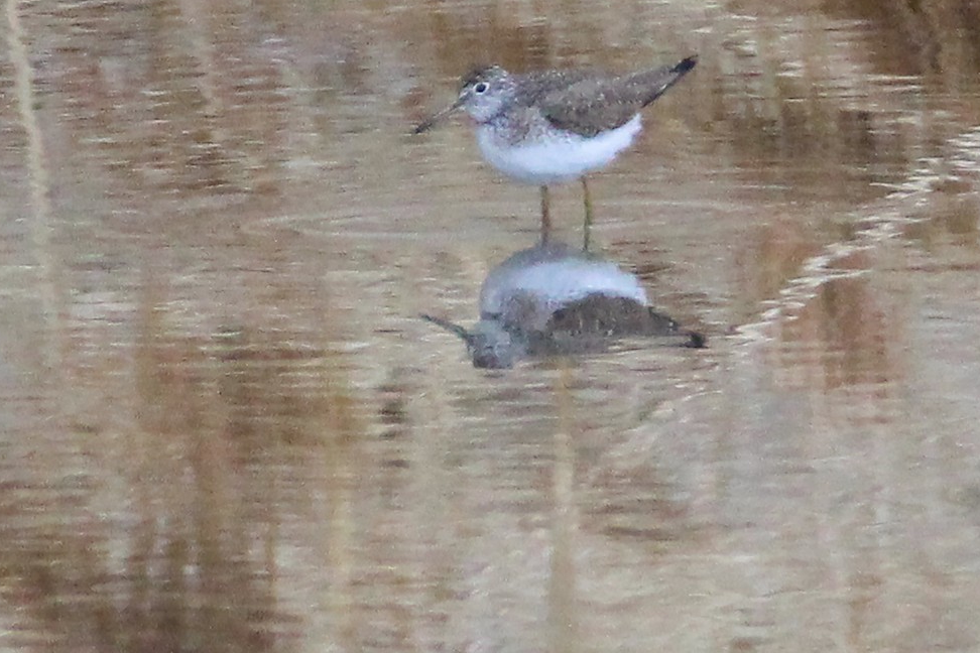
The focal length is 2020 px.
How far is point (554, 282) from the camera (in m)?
1.254
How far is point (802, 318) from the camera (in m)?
1.201
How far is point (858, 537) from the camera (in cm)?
109.7
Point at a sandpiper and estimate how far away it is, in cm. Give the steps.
Location: (556, 121)
Edges: (413, 131), (697, 60)
Size in the image = sqrt((697 - 413)**2 + (131 - 60)**2) = 293 px
Physical size ~ 19.5 cm
Depth = focal length * physical size / size in the image = 2020 * 19.5 / 293 = 134.4 cm
